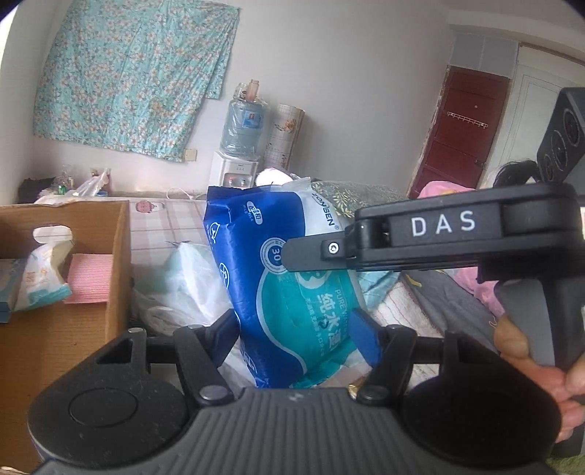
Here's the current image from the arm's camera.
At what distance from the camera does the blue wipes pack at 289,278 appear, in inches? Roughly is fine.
It's about 6 inches away.
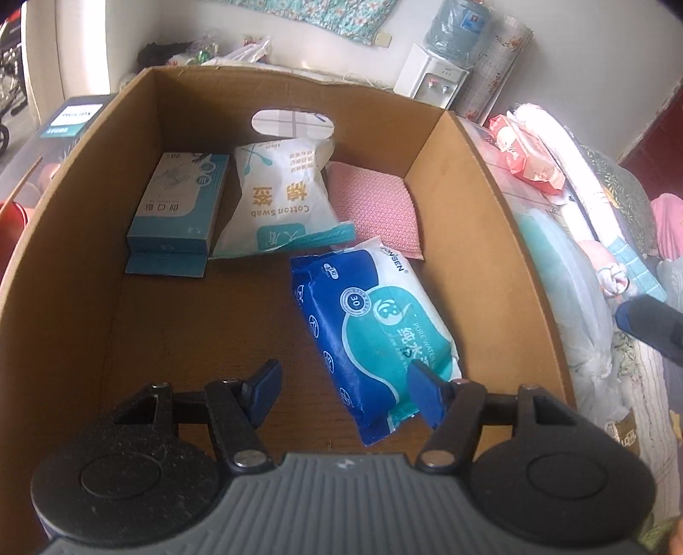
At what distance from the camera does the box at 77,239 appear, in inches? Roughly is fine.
It's about 5 inches away.
